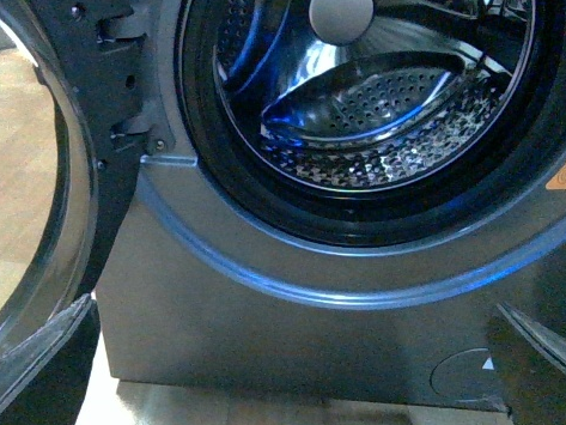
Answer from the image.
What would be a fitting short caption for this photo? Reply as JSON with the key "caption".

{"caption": "A robot gripper's view of an open front-loading machine"}

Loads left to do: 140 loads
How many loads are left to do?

There are 140 loads left to do.

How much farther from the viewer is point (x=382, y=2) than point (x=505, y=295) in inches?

Approximately 9.4 inches.

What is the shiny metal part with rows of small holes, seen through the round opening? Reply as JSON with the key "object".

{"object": "drum"}

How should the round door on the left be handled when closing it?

Swing it shut gently

